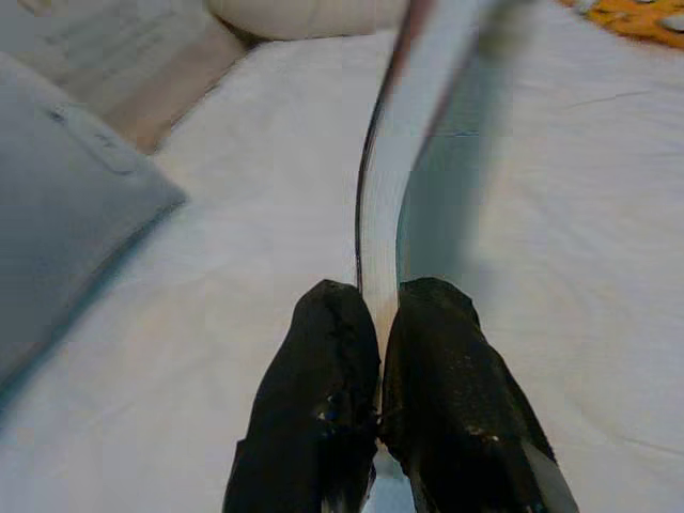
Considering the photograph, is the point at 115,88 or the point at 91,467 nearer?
the point at 91,467

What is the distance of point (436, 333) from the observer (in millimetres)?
70

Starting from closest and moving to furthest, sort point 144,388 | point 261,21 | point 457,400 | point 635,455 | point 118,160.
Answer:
point 457,400
point 635,455
point 144,388
point 118,160
point 261,21

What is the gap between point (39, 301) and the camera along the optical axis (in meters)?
0.327

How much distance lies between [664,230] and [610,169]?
9.9 centimetres

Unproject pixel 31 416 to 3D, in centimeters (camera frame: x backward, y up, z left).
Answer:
(-28.9, -11.0, 20.9)

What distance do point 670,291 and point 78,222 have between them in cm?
45.9

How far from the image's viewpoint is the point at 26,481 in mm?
256

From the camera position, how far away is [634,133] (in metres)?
0.470

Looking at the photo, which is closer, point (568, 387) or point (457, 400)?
point (457, 400)

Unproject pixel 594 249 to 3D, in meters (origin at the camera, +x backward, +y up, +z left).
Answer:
(-0.341, 0.002, -0.200)

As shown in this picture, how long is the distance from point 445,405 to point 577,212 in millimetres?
378

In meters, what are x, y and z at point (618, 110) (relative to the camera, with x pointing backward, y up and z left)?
(-0.513, 0.168, -0.328)

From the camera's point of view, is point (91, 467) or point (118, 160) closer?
point (91, 467)

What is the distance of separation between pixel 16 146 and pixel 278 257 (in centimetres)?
21.7

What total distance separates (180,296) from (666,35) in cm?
75.9

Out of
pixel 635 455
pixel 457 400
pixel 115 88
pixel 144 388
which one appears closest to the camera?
pixel 457 400

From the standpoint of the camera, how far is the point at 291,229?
415mm

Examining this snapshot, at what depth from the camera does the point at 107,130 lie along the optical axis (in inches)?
16.78

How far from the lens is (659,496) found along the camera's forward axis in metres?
0.211

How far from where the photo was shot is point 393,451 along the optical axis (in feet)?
0.237

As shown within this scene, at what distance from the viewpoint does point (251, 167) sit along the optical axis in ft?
1.730

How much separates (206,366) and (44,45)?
0.493 m
